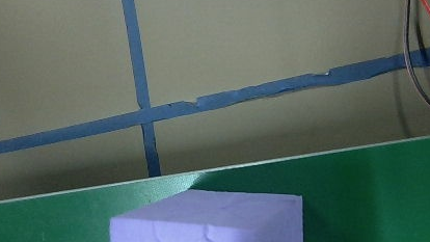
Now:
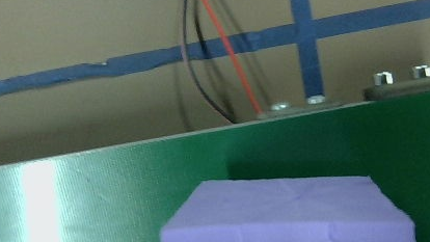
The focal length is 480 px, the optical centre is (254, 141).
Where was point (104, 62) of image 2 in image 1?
[326, 72]
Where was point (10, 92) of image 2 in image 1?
[244, 101]
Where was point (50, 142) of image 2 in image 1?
[276, 145]
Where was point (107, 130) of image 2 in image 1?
[328, 134]
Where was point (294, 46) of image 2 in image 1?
out of view
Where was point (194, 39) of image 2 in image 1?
[415, 48]
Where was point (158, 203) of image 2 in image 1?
[397, 202]
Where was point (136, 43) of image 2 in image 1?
[358, 53]
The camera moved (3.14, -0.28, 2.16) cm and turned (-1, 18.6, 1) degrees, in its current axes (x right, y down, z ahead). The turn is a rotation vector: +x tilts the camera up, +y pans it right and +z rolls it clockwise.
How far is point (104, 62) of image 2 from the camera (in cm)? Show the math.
Match in image 1: (326, 72)
Lens distortion: small
With the camera's turn undone = (326, 72) rotated by (1, -18.6, -1) degrees = (167, 63)
Disparity in x = 167 - 104 = 63 px
Pixels from centre = 167 - 254 = -87 px
Depth = (focal length × move right - pixels from centre × move ahead) / disparity = (480 × 3.14 - (-87) × 2.16) / 63 = (1507.2 - (-187.92)) / 63 = 1695.12 / 63 = 26.9 cm
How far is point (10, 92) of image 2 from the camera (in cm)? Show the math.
Match in image 1: (244, 101)
Lens distortion: small
With the camera's turn undone = (244, 101) rotated by (1, -18.6, -1) degrees = (80, 91)
Disparity in x = 80 - 10 = 70 px
Pixels from centre = 80 - 254 = -174 px
Depth = (focal length × move right - pixels from centre × move ahead) / disparity = (480 × 3.14 - (-174) × 2.16) / 70 = (1507.2 - (-375.84)) / 70 = 1883.04 / 70 = 26.9 cm
